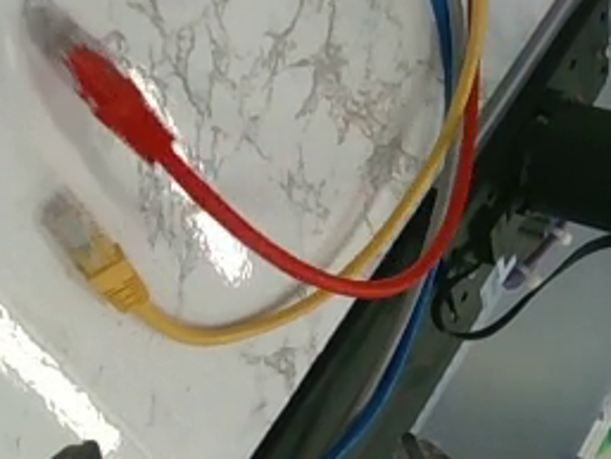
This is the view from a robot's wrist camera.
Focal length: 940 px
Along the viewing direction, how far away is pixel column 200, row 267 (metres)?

Depth: 0.329 metres.

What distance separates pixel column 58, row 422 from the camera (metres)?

The depth is 0.288 metres.

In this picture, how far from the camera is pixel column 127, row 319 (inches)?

11.9 inches, roughly.

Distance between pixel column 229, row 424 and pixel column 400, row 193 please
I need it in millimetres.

About 139 millimetres, straight-line.

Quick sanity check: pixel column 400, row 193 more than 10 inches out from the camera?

yes

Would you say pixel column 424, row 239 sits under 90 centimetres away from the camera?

yes

